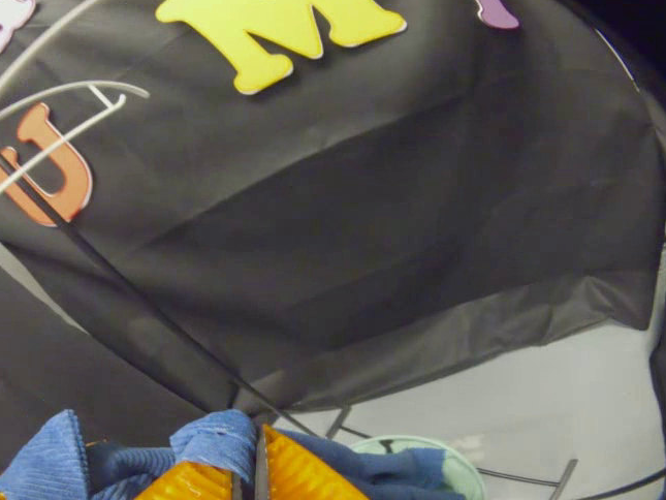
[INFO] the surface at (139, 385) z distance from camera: 31.8 inches.
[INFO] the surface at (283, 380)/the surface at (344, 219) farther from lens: The surface at (283, 380).
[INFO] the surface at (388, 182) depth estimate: 25.1 inches.
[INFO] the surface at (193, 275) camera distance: 27.4 inches.
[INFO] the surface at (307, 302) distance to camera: 30.3 inches.
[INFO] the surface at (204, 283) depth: 27.9 inches.
